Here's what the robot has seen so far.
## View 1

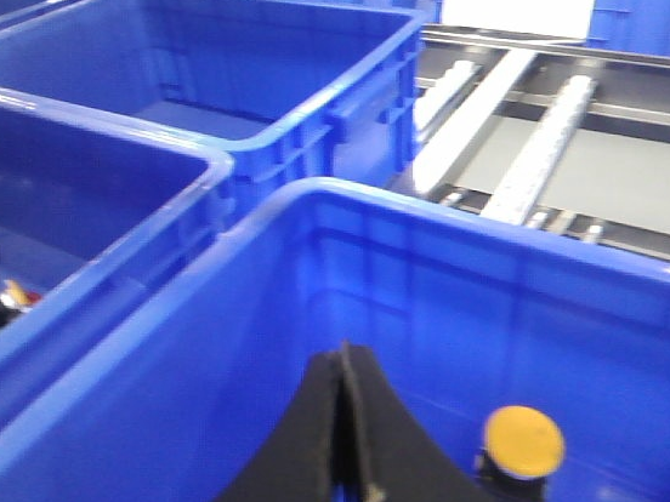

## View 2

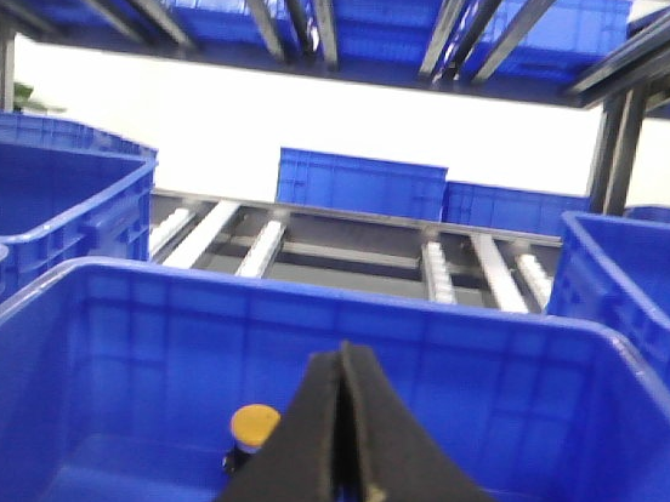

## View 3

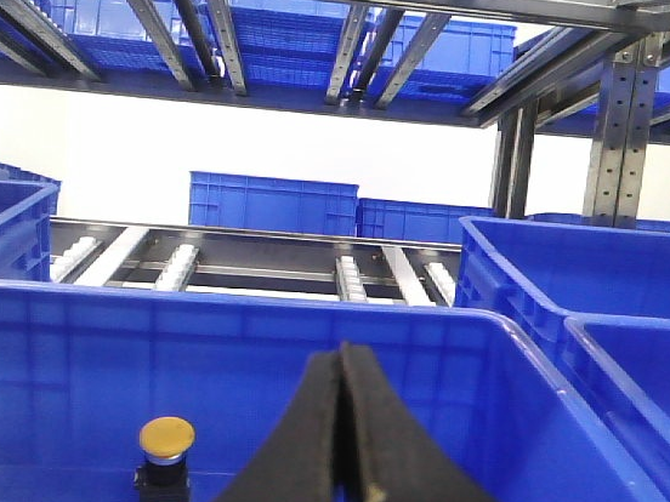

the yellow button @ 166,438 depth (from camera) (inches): 16.4
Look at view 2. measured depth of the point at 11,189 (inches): 28.7
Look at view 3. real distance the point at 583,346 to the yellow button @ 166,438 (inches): 11.8
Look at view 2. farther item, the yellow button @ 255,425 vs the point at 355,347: yellow button @ 255,425
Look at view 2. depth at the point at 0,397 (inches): 14.7
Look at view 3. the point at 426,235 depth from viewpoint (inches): 56.2
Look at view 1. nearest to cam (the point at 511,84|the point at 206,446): point at 206,446
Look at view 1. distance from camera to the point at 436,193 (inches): 24.0
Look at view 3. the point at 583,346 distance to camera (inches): 17.0
